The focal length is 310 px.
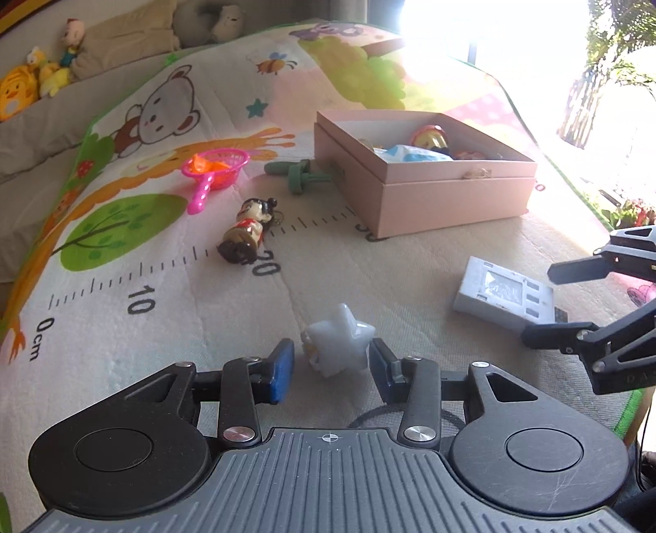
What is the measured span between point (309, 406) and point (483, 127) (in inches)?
21.71

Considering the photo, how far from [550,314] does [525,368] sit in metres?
0.042

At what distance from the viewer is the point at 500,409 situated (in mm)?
64

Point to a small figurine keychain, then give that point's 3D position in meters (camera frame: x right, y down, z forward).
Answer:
[248,232], at (-0.060, -0.029, 0.223)

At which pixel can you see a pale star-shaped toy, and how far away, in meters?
[340, 345], 0.139 meters

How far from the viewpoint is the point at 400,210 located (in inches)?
9.64

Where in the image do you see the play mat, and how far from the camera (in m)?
[123,287], 0.208 m

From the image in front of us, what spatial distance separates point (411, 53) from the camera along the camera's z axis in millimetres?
525

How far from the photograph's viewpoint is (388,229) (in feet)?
0.834

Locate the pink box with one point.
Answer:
[427, 181]

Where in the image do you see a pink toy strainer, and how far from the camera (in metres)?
(214, 176), 0.304 metres

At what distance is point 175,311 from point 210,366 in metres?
0.055

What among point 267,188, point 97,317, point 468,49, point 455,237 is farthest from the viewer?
point 468,49

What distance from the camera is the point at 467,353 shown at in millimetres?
174

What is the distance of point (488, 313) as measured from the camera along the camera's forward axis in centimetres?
18.6

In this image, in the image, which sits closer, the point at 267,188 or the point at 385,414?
the point at 385,414

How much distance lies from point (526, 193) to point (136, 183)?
19.21 inches

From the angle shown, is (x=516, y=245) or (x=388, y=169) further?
(x=516, y=245)

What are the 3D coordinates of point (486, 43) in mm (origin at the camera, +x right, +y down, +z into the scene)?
(1476, -2127, 1987)

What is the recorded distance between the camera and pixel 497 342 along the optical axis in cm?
17.9

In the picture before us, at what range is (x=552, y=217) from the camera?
12.28 inches

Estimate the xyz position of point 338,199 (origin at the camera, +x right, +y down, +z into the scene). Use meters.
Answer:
(0.010, -0.073, 0.311)
